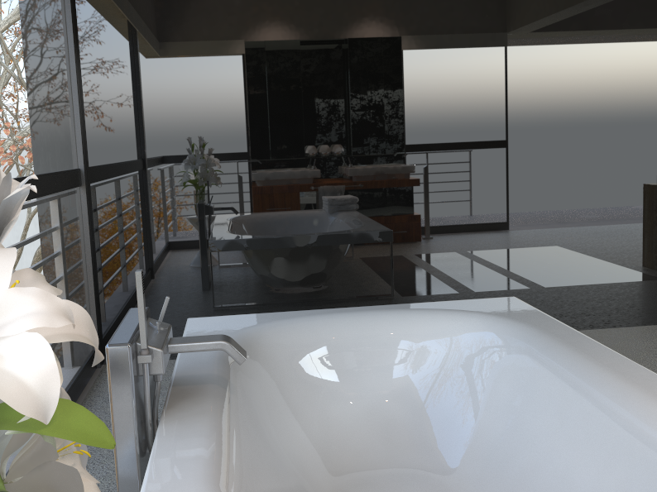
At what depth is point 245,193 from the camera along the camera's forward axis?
399 cm

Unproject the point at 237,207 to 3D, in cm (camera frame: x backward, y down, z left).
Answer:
(-399, -21, 50)

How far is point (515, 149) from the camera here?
4.15 meters

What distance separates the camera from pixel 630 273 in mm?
4338

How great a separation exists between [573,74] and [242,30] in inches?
73.3

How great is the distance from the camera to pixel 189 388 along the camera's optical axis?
2034 millimetres

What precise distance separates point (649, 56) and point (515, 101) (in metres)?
0.81

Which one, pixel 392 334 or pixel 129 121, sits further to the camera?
pixel 129 121

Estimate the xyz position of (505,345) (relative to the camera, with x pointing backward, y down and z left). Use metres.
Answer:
(-2.56, 0.34, -0.61)

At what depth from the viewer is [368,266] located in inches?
163

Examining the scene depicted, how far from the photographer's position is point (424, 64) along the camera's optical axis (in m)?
4.02

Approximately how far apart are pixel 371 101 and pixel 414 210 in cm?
65

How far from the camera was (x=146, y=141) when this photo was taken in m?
3.89

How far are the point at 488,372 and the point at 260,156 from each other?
1.91 metres

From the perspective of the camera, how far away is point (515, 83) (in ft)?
13.4

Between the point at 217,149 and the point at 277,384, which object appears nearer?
the point at 277,384

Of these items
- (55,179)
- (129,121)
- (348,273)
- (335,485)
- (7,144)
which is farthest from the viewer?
(7,144)

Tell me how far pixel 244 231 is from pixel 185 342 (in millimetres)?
2135

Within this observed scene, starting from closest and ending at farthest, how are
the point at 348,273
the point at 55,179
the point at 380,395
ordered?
the point at 380,395 < the point at 55,179 < the point at 348,273

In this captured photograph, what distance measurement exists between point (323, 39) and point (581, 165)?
1632 mm

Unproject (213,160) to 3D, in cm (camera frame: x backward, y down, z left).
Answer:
(-394, -47, 62)

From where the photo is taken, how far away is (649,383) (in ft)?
6.37

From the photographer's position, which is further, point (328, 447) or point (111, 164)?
point (111, 164)
